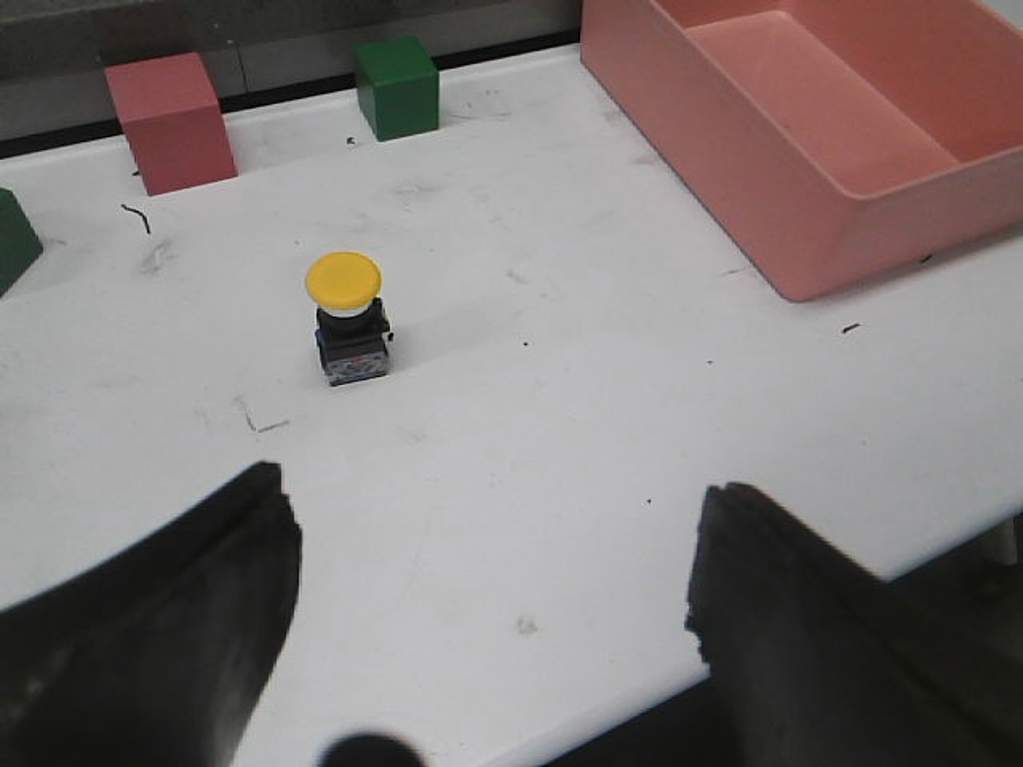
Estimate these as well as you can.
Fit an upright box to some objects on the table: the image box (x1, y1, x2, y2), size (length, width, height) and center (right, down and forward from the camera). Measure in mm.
- black bottle with yellow cap: [305, 252, 390, 385], [37, 32, 73], [-86, -32, 425] mm

